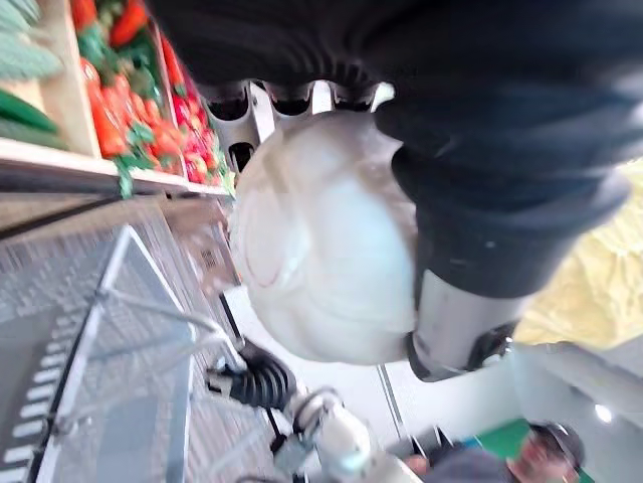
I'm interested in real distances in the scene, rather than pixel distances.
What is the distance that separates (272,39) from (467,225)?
56 mm

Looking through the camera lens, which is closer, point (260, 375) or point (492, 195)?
point (492, 195)

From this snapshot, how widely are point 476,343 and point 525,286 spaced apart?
2.2 cm

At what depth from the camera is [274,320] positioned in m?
0.10

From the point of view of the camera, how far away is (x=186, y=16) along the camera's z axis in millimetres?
63

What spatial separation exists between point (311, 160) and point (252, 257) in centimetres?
3.6

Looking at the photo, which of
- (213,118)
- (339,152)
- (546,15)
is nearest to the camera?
(546,15)

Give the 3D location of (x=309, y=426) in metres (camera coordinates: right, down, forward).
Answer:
(-0.025, 0.218, 0.380)

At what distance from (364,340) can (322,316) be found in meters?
0.01

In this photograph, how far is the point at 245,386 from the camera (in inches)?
14.50

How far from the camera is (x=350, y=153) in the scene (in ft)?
0.28

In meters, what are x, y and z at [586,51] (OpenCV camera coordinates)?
(0.033, -0.025, 0.038)

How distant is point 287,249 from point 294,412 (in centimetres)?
36.2

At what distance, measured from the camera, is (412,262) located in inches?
3.12

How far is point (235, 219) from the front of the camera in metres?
0.10

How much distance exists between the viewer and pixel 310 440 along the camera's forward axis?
1.239ft

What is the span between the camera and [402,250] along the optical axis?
3.10 inches

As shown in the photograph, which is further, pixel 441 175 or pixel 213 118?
pixel 213 118

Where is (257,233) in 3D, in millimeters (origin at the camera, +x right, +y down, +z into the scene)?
(-23, -5, 97)

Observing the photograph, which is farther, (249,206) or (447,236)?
(249,206)

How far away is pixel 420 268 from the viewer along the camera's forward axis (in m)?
0.08

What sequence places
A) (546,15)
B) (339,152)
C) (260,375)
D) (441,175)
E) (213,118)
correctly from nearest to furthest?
(546,15) < (441,175) < (339,152) < (213,118) < (260,375)

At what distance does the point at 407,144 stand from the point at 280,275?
52 millimetres
